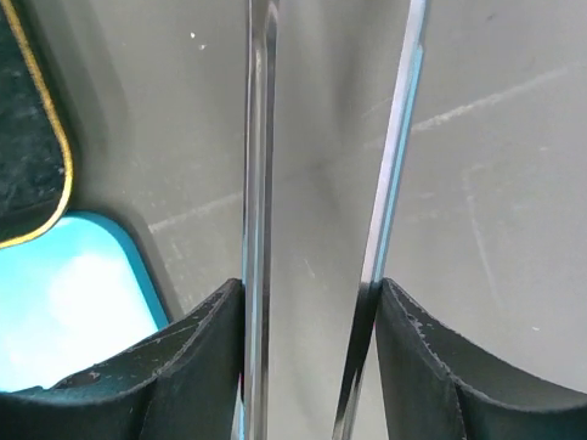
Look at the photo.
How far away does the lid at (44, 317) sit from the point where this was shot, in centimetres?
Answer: Around 21.3 centimetres.
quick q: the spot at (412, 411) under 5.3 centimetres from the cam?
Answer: No.
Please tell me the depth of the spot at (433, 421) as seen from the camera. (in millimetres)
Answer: About 75 millimetres.
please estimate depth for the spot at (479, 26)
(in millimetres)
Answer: It's roughly 164 millimetres from the lens.
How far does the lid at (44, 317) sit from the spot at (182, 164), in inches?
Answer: My estimate is 3.7 inches.
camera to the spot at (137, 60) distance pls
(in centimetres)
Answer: Its depth is about 18.0 centimetres.
